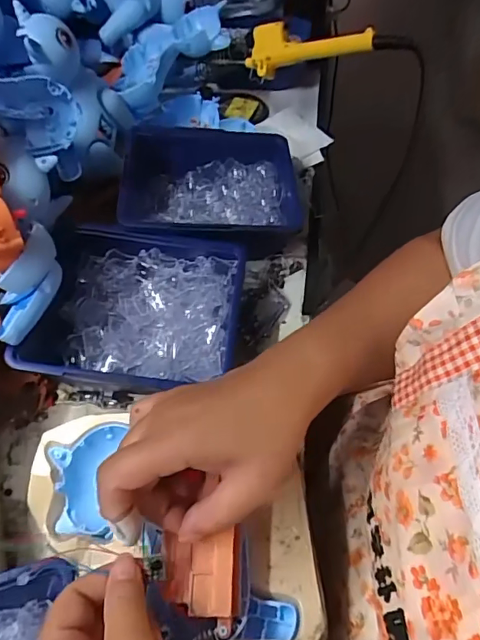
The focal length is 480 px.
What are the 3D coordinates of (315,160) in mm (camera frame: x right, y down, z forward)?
(87, -183, 554)

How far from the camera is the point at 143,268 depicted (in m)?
0.426

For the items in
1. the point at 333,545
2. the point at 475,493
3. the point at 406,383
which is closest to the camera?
the point at 475,493

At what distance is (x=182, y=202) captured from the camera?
0.493 meters

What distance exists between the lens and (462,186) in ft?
5.070

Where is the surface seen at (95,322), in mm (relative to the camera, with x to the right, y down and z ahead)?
(-121, 2, 404)

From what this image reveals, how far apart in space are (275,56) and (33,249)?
33.7cm

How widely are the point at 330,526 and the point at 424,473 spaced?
0.170m

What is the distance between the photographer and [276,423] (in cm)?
25.5

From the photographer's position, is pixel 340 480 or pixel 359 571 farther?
pixel 340 480

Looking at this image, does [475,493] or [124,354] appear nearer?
[475,493]

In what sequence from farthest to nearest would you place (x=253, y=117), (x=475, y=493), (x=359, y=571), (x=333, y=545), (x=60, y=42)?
1. (x=253, y=117)
2. (x=60, y=42)
3. (x=333, y=545)
4. (x=359, y=571)
5. (x=475, y=493)

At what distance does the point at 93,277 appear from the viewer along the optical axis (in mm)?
424

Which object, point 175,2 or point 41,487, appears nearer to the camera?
point 41,487

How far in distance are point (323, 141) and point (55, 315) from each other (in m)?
0.368

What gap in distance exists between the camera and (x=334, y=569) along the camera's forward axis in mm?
359

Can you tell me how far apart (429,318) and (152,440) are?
15.9 centimetres

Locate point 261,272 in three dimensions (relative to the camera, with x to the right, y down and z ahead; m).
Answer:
(0.021, -0.048, 0.479)

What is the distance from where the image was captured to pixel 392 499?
0.254 m

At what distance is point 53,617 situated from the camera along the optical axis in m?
0.234

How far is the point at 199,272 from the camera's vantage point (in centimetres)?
42.2

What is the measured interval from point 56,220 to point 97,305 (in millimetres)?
85

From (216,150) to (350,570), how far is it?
40.9cm
